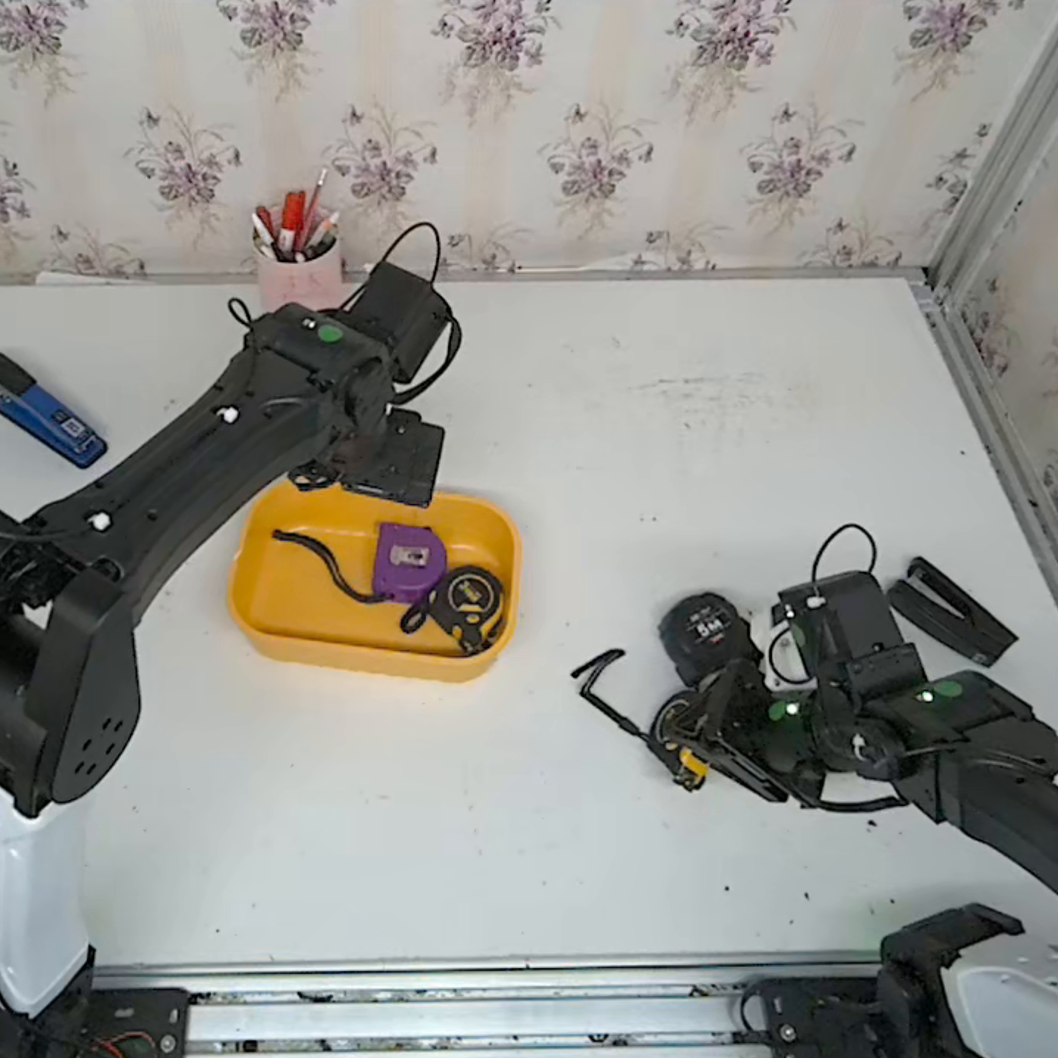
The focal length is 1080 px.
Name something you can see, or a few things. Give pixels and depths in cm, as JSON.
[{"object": "blue stapler", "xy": [19, 400], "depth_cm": 108.0}]
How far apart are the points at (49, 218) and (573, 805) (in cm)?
81.4
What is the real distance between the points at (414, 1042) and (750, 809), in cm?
31.2
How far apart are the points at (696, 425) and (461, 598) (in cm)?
33.7
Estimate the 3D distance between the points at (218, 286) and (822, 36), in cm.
69.3
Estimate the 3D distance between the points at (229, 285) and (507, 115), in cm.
37.9
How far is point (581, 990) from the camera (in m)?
0.780
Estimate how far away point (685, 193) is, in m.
1.201
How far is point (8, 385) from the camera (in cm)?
107.2
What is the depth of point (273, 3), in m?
1.022
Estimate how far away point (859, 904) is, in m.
0.814
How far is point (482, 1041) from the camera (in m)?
0.763
